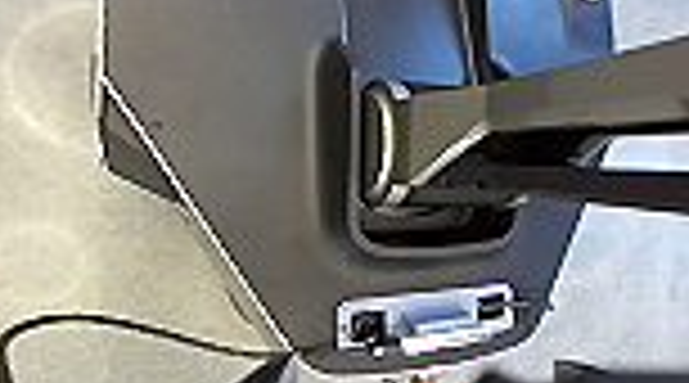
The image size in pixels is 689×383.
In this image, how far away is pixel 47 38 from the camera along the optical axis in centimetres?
60.8

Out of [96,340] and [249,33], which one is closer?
[249,33]

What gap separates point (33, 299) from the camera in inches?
24.53

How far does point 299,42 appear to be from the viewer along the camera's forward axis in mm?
415

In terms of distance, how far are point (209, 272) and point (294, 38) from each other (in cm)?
45.4

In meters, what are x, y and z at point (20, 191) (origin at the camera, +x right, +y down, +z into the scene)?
(-0.475, 0.000, 0.612)

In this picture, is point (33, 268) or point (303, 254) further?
point (33, 268)

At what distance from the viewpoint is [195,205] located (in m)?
0.376

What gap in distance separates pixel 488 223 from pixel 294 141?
0.833 feet

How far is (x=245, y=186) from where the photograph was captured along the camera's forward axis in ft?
1.278

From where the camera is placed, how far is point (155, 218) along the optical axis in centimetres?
67.7

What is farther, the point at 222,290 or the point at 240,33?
the point at 222,290

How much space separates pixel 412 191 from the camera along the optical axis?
1.217ft

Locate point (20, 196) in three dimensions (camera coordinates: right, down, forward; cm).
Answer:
(-47.6, 0.7, 61.2)

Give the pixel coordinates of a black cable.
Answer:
(114, 322)

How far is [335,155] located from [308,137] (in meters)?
0.034

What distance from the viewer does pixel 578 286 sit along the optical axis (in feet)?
3.422

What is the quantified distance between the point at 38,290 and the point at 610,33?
927mm
